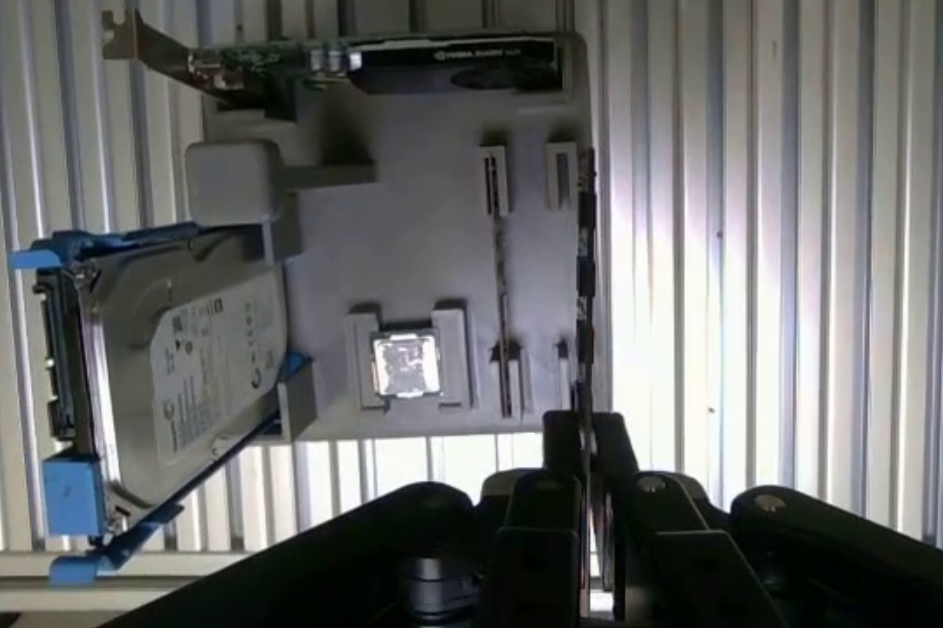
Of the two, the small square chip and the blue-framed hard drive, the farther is the small square chip.
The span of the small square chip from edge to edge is 3.6 centimeters.
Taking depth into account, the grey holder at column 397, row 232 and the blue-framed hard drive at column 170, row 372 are 13.4 centimeters apart.
